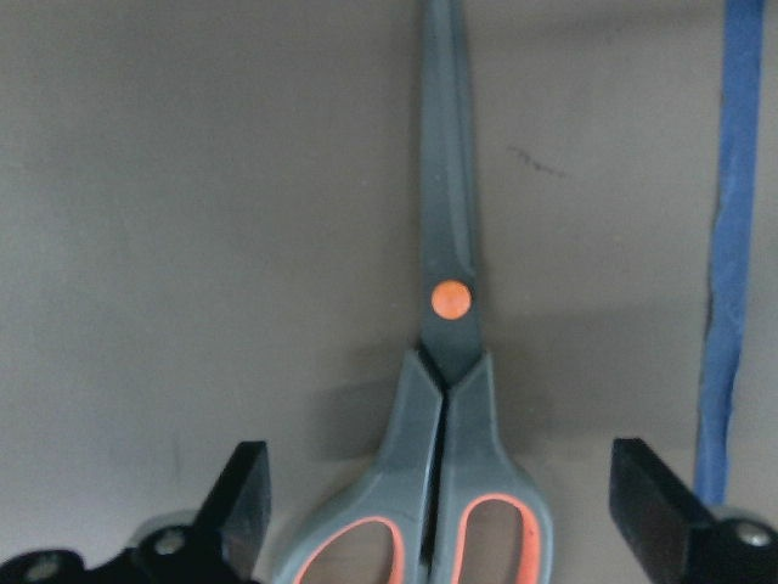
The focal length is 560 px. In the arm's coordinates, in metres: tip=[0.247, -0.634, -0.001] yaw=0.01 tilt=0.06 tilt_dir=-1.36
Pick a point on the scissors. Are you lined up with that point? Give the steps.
Scissors: pixel (441, 462)
Where the gripper would land: (434, 490)
Offset right in the picture ≈ 0.002 m
Offset up in the picture ≈ 0.007 m
Picture right, in the arm's axes = (cos(yaw), sin(yaw)) = (cos(0.01), sin(0.01)) = (1.000, 0.010)
Picture up, in the arm's axes = (-sin(yaw), cos(yaw)) = (-0.010, 1.000)
Move = offset right × picture right + offset up × picture up = 0.002 × (1.000, 0.010) + 0.007 × (-0.010, 1.000) = (0.002, 0.007) m
Target = tip + move = (0.247, -0.634) + (0.002, 0.007) = (0.249, -0.627) m
Length of the move = √(0.002² + 0.007²) = 0.007 m
Lined up (within 0.02 m)? 0.007 < 0.02, so yes
